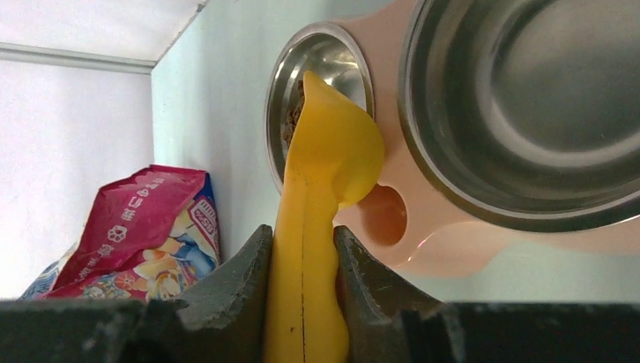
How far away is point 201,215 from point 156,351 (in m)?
0.531

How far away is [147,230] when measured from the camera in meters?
0.494

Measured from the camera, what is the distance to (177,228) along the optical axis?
0.504m

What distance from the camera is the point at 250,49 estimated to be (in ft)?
1.527

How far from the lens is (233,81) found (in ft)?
1.684

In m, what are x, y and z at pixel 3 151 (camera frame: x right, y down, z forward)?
(-0.699, -0.066, 0.801)

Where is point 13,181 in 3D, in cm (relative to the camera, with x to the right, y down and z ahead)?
(-68.4, 0.0, 81.1)

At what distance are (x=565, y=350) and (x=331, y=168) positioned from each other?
132mm

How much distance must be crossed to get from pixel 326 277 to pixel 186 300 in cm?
4.5

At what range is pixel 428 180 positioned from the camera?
186 millimetres

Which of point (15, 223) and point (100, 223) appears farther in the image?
point (15, 223)

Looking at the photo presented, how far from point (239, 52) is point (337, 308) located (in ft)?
1.481

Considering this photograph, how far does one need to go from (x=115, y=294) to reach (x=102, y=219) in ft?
0.453

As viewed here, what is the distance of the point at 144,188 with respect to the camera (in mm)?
534

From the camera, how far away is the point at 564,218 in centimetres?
13.7

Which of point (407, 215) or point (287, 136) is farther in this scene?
point (287, 136)

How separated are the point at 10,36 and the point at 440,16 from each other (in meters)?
0.921

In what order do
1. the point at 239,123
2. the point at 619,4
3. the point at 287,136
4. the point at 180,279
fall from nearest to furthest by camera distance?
the point at 619,4 → the point at 287,136 → the point at 180,279 → the point at 239,123

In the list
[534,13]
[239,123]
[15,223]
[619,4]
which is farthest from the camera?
[15,223]

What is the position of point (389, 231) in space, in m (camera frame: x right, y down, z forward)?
(0.039, 0.028, 0.216)

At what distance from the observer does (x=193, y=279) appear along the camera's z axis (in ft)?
1.561

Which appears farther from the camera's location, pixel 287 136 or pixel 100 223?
pixel 100 223

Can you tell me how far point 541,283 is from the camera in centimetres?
19.6
